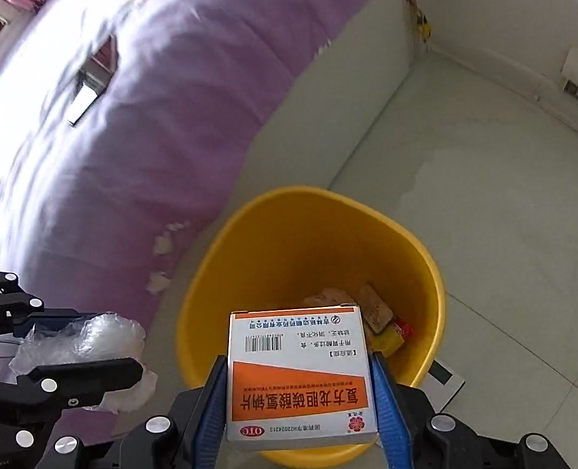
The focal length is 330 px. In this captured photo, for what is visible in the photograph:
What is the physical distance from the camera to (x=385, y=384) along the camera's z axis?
9.1cm

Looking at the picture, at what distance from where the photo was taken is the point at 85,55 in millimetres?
368

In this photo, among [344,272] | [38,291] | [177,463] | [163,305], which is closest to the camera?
[177,463]

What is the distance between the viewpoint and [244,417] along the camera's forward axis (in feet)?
0.313

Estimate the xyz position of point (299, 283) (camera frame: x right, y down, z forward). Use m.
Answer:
(0.015, 0.070, 0.465)

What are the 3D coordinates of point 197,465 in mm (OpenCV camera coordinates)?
(-23, 55, 63)

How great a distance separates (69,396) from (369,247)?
301 mm

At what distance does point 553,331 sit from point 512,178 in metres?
0.320

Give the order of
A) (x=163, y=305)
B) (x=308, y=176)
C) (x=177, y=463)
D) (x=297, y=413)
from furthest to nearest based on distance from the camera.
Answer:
1. (x=308, y=176)
2. (x=163, y=305)
3. (x=297, y=413)
4. (x=177, y=463)

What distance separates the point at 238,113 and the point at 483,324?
0.535 meters

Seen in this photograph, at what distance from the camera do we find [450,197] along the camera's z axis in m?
0.601

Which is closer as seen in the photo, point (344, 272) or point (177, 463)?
point (177, 463)

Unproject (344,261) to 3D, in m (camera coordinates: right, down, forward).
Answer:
(0.074, 0.036, 0.432)

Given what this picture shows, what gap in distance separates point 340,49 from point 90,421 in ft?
2.084

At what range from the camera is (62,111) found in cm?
32.3

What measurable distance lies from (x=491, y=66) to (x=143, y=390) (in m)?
0.866

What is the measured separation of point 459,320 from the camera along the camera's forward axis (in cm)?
53.1

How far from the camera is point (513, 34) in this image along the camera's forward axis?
1.555ft

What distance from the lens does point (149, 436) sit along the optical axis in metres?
0.065

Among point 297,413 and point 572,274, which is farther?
point 572,274

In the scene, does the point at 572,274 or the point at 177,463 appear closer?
the point at 177,463

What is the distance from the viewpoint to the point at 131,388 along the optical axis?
0.427 ft

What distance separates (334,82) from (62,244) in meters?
0.457
